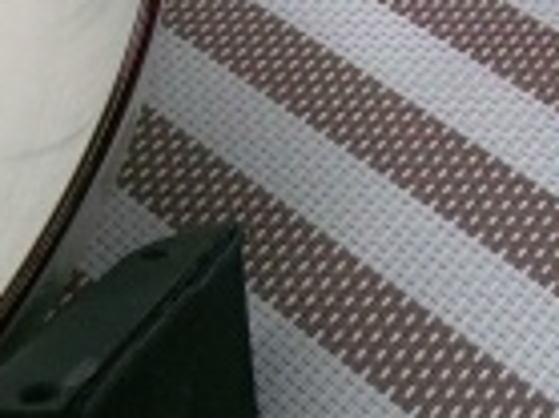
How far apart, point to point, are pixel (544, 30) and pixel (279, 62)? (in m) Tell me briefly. I get 0.039 meters.
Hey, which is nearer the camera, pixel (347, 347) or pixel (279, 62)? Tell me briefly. That's pixel (347, 347).
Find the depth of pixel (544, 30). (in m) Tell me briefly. The camera is 0.123 meters from pixel (544, 30).
